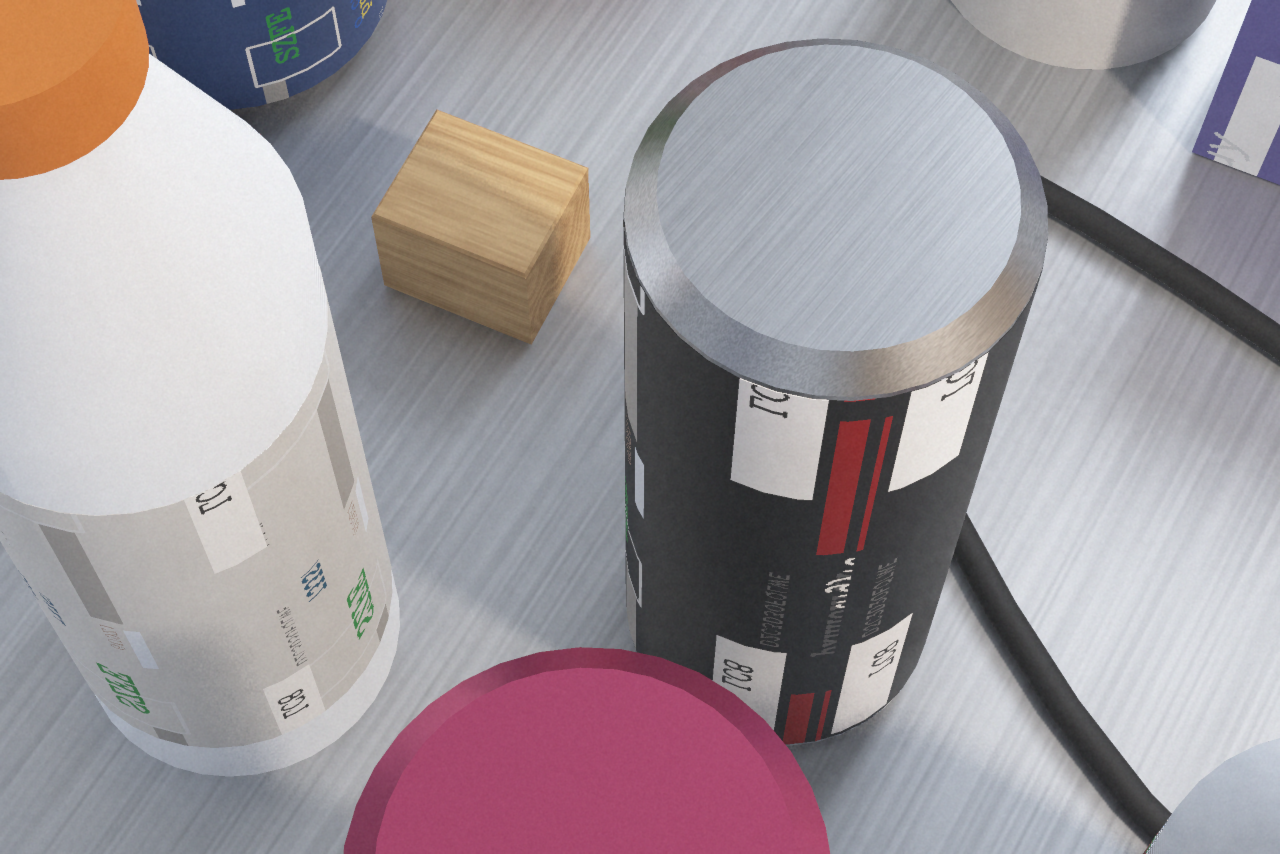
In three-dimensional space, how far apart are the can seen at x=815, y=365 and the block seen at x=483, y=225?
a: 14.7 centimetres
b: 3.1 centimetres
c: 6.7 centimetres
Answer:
a
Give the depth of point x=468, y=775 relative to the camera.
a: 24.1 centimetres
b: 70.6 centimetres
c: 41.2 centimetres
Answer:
a
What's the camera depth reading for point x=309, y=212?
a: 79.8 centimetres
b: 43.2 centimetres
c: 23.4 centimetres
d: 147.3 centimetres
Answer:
b
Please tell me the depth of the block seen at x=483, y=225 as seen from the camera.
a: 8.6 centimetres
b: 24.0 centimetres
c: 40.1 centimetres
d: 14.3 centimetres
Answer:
c
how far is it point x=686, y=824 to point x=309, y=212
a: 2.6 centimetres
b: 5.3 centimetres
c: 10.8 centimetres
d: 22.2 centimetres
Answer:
d
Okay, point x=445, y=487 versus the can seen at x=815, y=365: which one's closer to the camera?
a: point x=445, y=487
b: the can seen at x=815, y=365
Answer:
b
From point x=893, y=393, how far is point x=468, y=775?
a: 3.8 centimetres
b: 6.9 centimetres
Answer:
b
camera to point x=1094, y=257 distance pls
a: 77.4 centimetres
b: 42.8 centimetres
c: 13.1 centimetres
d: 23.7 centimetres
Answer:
b
